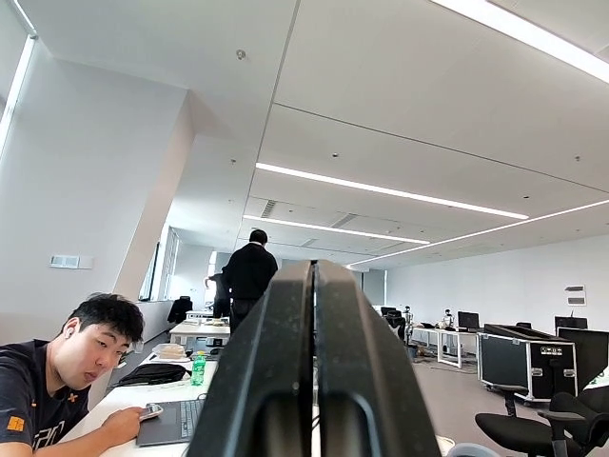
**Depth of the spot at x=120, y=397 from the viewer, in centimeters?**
Estimated at 113.2 cm.

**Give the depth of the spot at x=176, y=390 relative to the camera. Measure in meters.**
The depth is 1.246 m.

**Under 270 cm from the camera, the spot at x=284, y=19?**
yes

